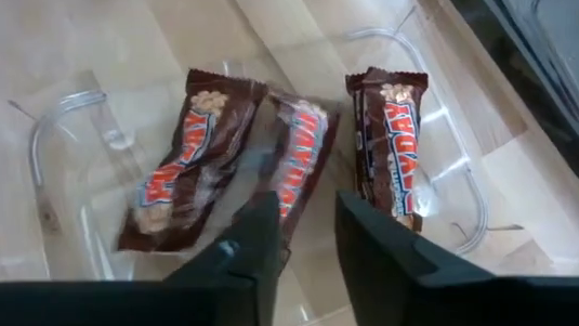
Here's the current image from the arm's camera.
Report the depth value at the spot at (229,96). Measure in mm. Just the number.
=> 171
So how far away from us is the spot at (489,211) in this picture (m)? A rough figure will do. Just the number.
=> 0.21
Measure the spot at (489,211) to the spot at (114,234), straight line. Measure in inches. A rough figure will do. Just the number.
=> 8
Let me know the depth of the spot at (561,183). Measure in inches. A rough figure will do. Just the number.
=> 9
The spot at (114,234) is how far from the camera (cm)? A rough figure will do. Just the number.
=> 17
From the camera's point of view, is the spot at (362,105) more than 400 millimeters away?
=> no
